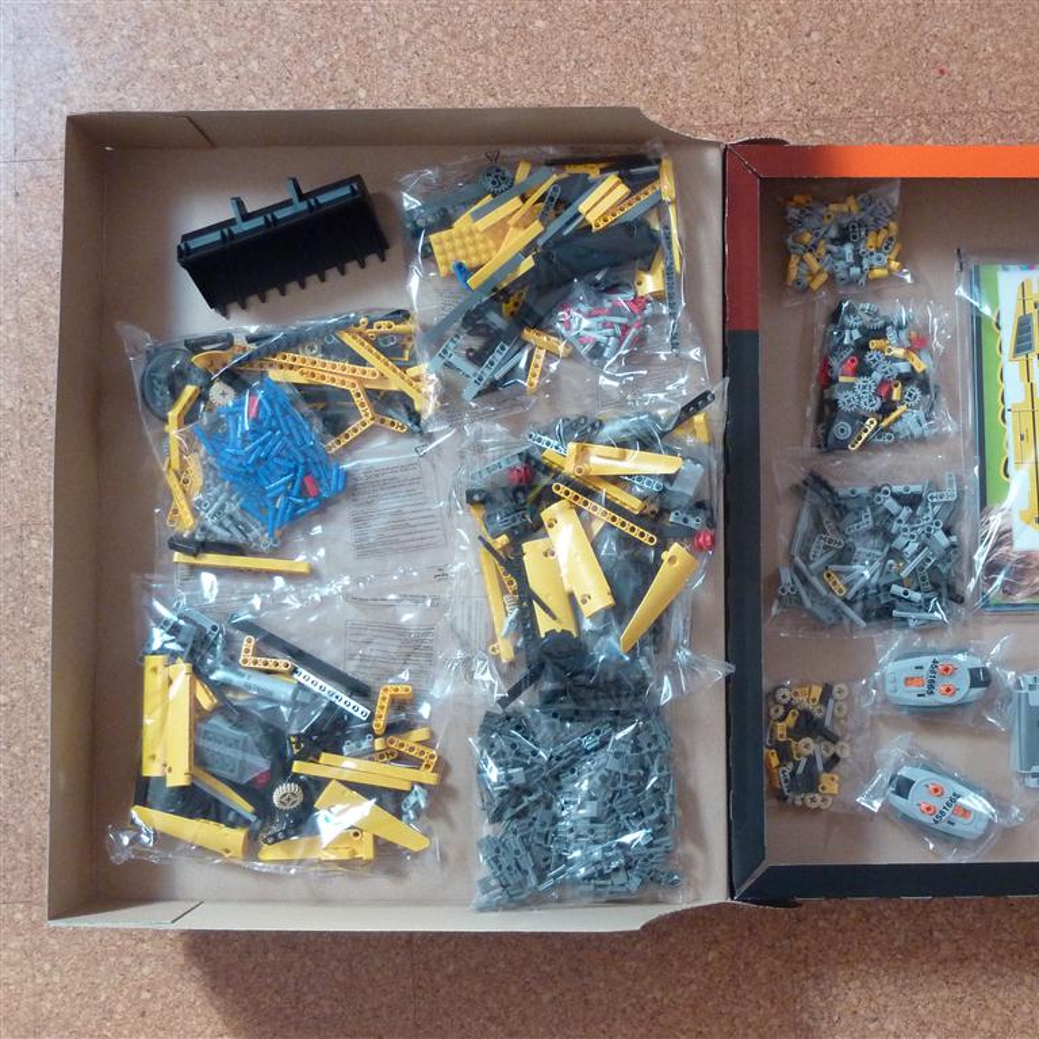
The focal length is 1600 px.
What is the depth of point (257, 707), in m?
1.165
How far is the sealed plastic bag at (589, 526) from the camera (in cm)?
119.5
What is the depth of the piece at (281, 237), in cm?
121.2
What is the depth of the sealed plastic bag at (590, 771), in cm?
118.6
